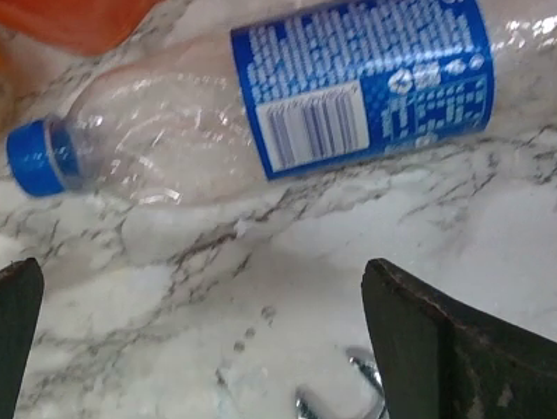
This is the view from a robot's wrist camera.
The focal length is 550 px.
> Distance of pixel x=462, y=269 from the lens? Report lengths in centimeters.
23.1
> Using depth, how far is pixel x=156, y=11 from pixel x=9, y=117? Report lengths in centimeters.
7.7
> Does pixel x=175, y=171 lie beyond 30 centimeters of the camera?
Nope
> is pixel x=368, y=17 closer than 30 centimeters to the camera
Yep
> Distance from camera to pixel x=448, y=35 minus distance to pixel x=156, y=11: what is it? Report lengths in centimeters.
-5.8
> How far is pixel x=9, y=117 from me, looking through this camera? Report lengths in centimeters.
22.0
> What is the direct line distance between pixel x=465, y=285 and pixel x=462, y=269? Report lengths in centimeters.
0.6
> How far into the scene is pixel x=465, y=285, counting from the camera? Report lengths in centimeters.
23.1
